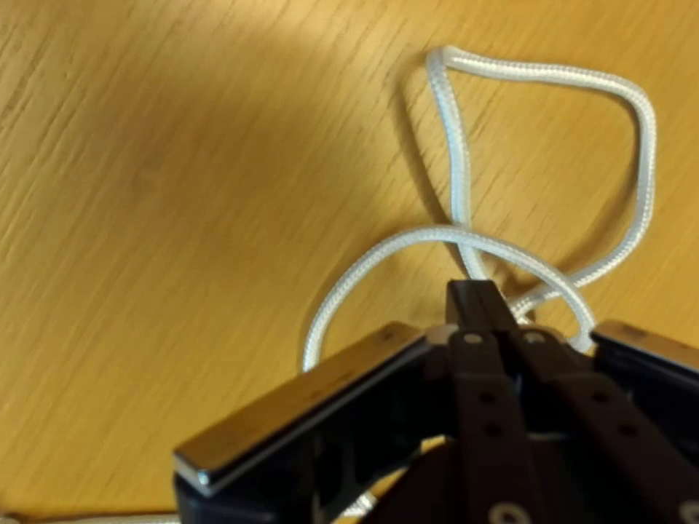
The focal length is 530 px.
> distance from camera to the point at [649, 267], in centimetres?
22.0 centimetres.
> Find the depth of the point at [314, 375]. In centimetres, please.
11.0 centimetres.
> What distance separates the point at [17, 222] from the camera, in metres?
0.179 metres.
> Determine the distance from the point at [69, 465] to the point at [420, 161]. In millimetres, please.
170 millimetres.
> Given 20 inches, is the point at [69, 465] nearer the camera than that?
Yes.
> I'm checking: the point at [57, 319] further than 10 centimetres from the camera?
Yes.
